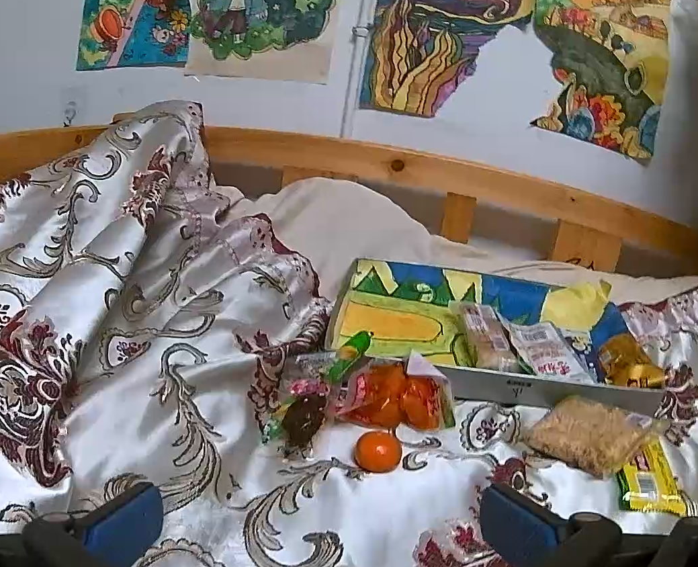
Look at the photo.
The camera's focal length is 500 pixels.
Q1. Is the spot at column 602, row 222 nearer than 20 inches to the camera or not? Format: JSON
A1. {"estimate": false}

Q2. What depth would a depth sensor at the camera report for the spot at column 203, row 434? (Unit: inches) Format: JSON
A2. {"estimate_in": 12.0}

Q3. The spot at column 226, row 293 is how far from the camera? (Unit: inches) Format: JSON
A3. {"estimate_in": 19.1}

